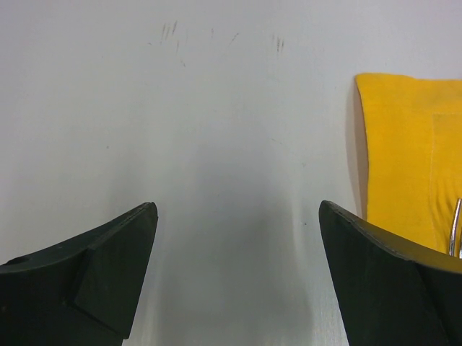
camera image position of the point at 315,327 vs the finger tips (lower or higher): Lower.
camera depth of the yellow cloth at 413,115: 20.1 centimeters.
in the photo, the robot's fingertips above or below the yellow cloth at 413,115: Below.
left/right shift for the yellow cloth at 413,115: 12.7 centimeters right.
